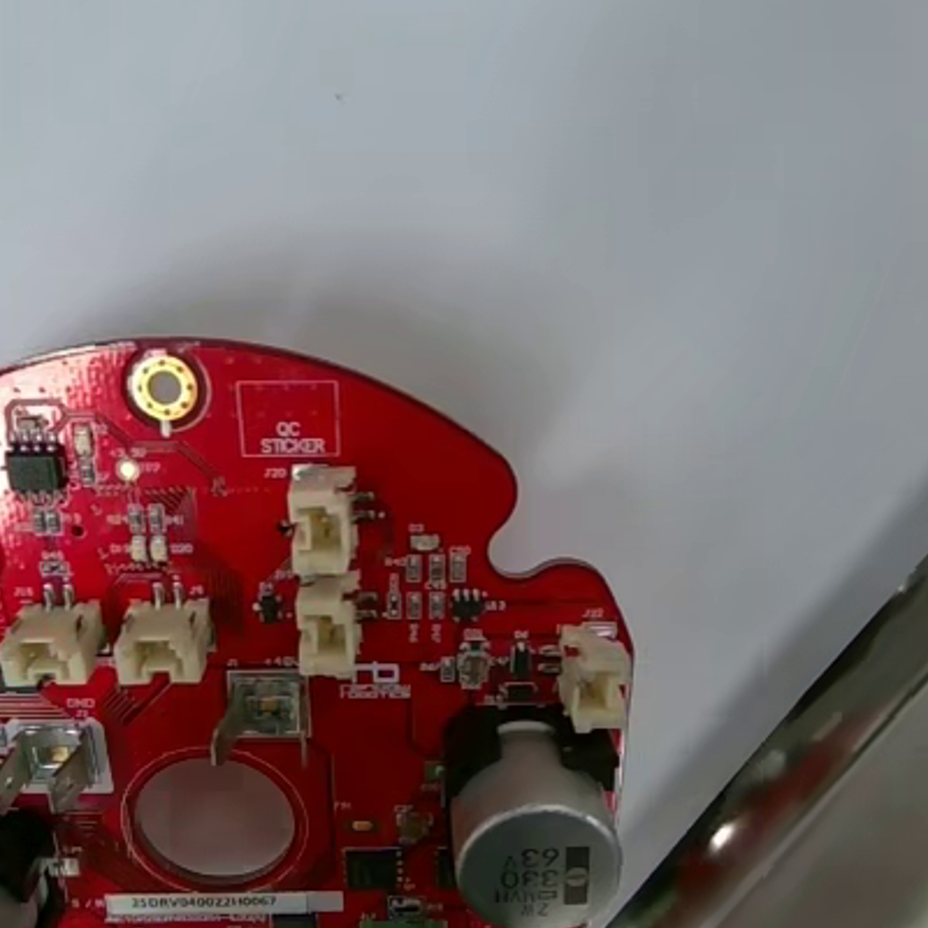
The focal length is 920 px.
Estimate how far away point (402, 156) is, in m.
0.102
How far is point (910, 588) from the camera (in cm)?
12.4
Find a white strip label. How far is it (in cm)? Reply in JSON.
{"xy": [117, 905], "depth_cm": 11.6}
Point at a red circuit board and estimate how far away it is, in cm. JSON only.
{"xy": [428, 509], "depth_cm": 10.0}
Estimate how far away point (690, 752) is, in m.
0.130
